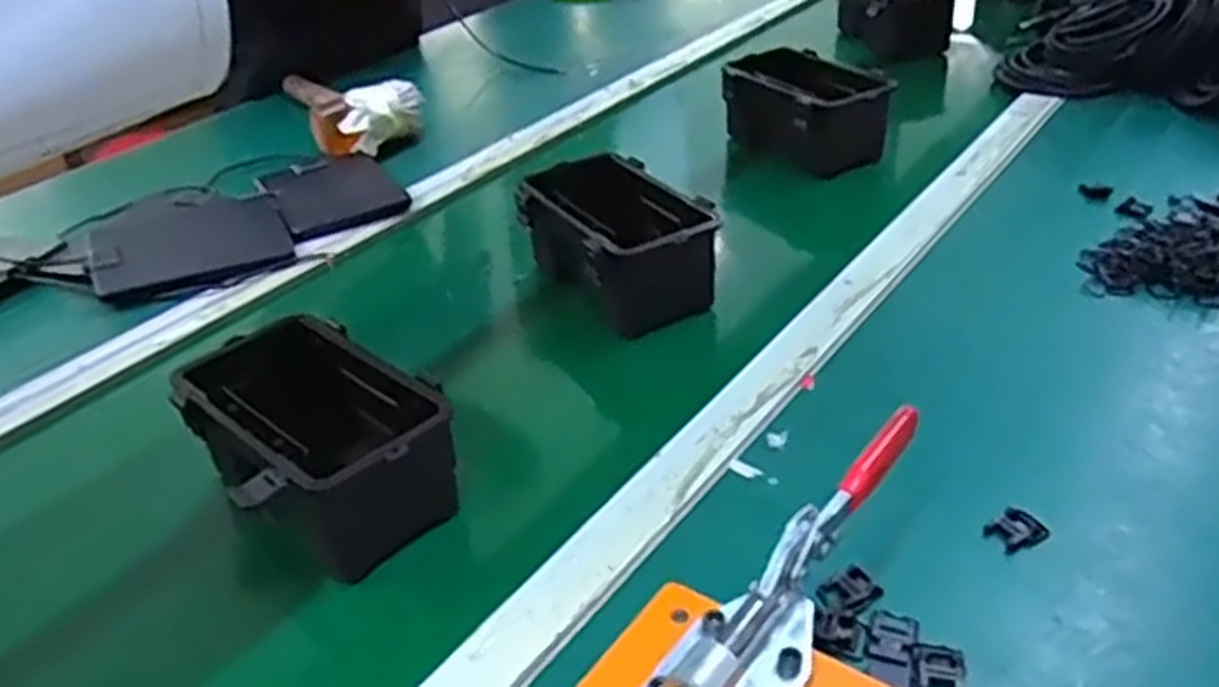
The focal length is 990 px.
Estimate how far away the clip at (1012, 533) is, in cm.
55.7
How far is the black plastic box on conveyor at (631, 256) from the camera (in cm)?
80.5
